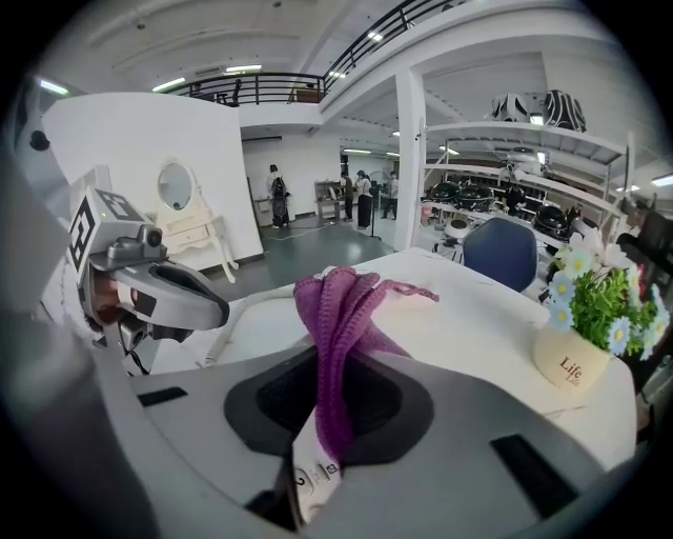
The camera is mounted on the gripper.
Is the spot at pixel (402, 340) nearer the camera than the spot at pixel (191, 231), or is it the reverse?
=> spot at pixel (402, 340)
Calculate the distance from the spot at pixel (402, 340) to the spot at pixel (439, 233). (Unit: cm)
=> 220
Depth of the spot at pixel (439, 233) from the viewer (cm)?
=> 188
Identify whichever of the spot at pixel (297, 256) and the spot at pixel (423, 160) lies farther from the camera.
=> spot at pixel (297, 256)
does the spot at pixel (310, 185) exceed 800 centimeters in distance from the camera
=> no
